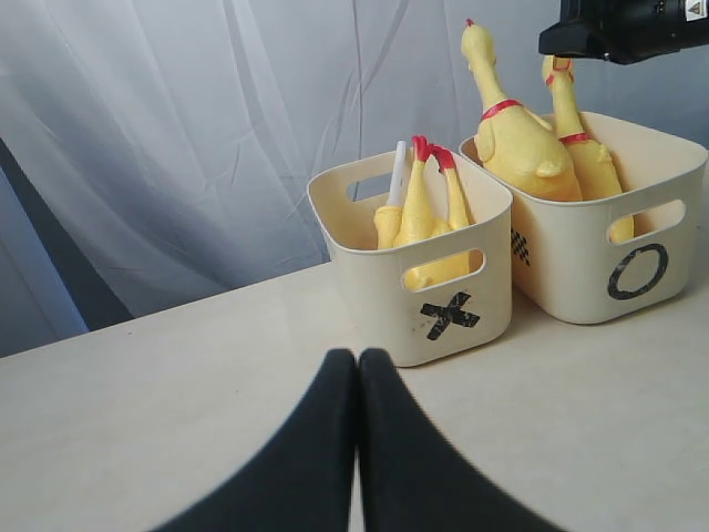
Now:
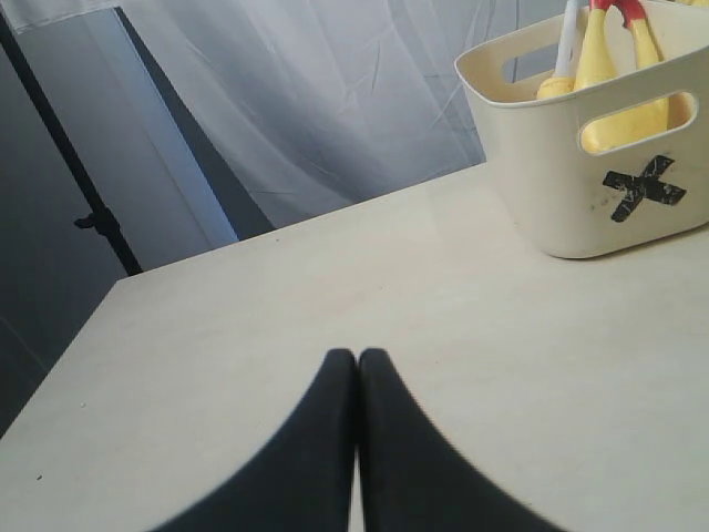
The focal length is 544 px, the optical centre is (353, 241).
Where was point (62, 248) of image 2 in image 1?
out of view
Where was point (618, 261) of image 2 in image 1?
[433, 370]
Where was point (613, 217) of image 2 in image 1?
[428, 337]
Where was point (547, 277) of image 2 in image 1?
hidden
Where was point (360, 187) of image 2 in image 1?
[216, 268]
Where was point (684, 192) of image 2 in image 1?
[478, 317]
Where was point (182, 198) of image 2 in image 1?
[17, 272]
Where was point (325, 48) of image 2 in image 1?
[186, 144]
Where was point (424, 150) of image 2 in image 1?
[279, 238]
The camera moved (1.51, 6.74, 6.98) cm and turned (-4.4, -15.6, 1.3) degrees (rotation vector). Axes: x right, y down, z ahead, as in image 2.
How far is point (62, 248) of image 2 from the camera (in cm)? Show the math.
Match in image 1: out of view, so can't triangulate
Estimated depth ≈ 107.8 cm
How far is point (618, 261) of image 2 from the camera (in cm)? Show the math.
Match in image 1: (433, 370)
Lens distortion: small
Without the rotation = (433, 370) rotated by (4.4, 15.6, -1.3) degrees = (595, 331)
Disparity in y = 331 − 261 = 70 px
Pixels from centre = 331 − 241 = 90 px
Depth = (focal length × move down − pixels from centre × move ahead) ÷ disparity = (544 × 6.74 − 90 × 6.98) ÷ 70 = (3666.56 − 628.2) ÷ 70 = 3038.36 ÷ 70 = 43.4 cm
